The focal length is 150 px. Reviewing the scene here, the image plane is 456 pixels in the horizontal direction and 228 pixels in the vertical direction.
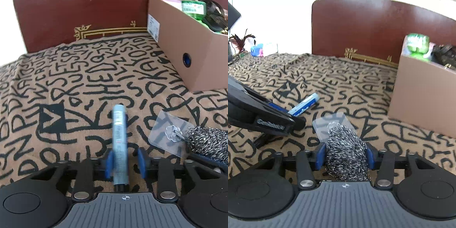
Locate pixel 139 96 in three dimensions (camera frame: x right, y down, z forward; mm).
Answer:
(37, -25, 214)

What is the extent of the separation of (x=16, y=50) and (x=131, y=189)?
47.3 cm

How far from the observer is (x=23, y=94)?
0.232 metres

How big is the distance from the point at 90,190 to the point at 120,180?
0.063 m

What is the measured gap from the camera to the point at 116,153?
0.138m

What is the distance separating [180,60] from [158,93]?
0.087 metres

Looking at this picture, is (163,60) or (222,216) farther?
(163,60)

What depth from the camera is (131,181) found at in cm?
13.9

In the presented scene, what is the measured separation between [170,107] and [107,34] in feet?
0.947

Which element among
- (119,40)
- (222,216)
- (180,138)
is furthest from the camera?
(119,40)

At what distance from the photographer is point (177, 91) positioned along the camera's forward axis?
22.1 cm

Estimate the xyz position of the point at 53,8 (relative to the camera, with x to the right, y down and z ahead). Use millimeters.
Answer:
(-160, -269, 281)

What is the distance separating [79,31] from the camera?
350mm

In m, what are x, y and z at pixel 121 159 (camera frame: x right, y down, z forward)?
(0.007, 0.043, 0.134)

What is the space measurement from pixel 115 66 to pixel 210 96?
18.1 centimetres

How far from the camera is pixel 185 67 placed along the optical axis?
22.5cm

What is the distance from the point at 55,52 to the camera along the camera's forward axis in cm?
32.2

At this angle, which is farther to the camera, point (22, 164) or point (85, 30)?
point (85, 30)

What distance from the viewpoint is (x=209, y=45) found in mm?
147

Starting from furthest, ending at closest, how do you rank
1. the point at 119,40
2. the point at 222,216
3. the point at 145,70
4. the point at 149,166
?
1. the point at 119,40
2. the point at 145,70
3. the point at 149,166
4. the point at 222,216

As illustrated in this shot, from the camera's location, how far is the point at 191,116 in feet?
0.622

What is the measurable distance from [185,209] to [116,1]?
0.415 m

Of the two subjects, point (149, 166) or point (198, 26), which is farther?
point (198, 26)
